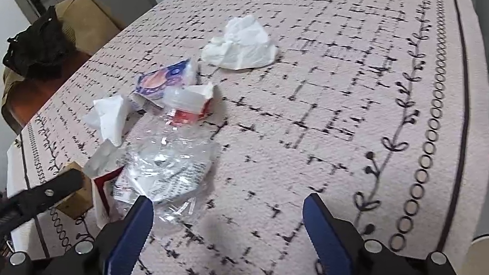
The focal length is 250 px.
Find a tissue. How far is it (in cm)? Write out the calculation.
Location: (245, 45)
Opposite edges: (224, 68), (264, 28)
Apparent span = √((264 - 224)² + (68 - 28)²) = 57 px
Actual span ≈ 5.7 cm
Depth = focal length · actual span / apparent span = 250 · 5.7 / 57 = 25.0 cm
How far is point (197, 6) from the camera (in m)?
0.46
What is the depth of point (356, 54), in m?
0.22
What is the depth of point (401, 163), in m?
0.14
